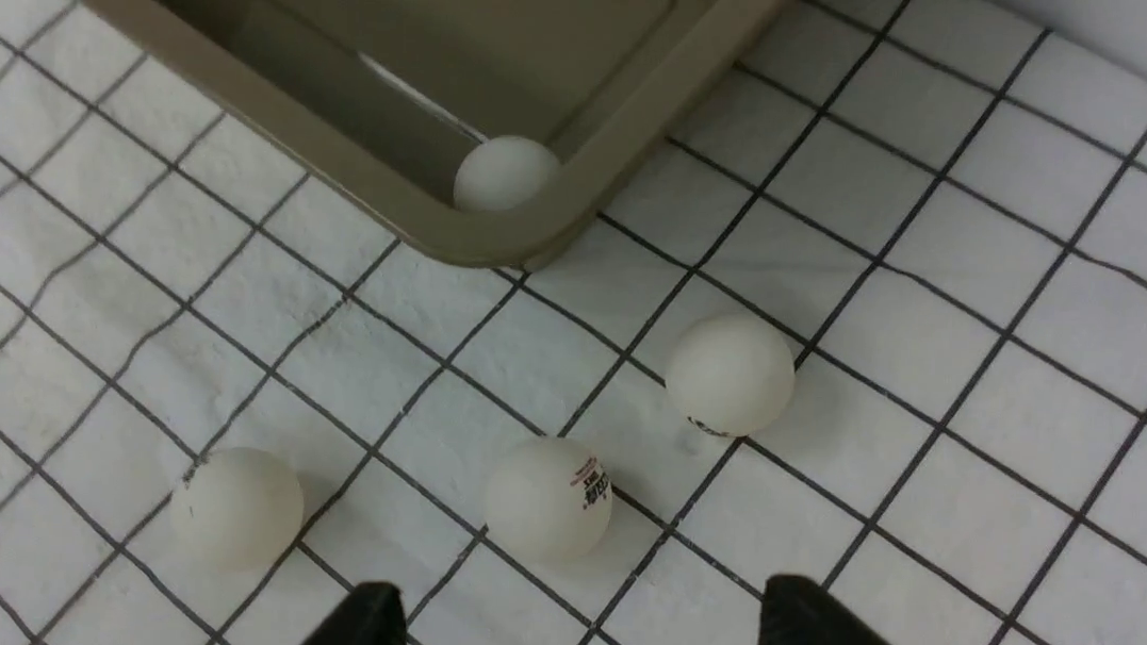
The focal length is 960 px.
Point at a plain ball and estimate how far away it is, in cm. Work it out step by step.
Position in the image: (240, 496)
Opposite edges: (204, 561), (274, 456)
Size in pixels = √((274 − 204)² + (561 − 456)²) = 126 px
Physical size ≈ 3.3 cm
Depth = focal length × physical size ÷ size in pixels = 960 × 3.3 ÷ 126 = 25.1 cm
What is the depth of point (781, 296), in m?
0.261
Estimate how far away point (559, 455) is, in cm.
24.9
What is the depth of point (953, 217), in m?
0.260
